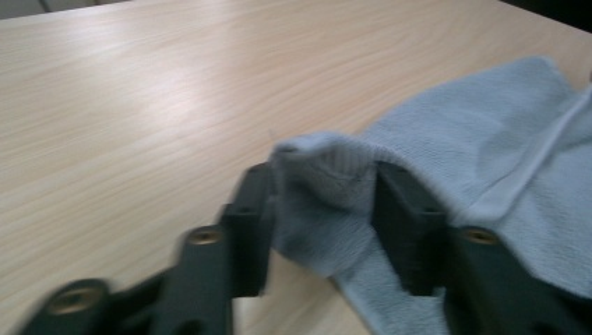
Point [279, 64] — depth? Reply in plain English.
The estimated depth of point [279, 64] from the camera is 0.283 meters.

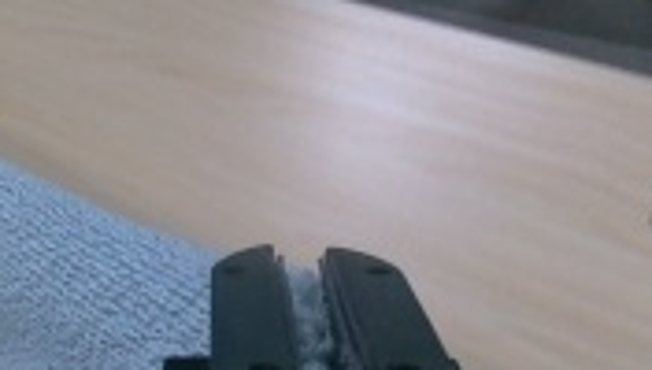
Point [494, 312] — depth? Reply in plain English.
The estimated depth of point [494, 312] from the camera is 0.308 meters.

